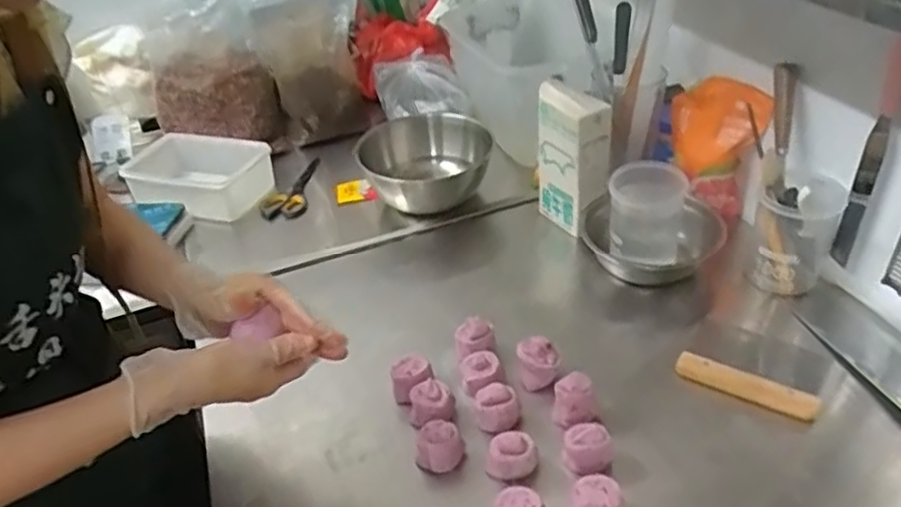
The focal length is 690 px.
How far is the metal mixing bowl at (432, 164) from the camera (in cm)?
113.4
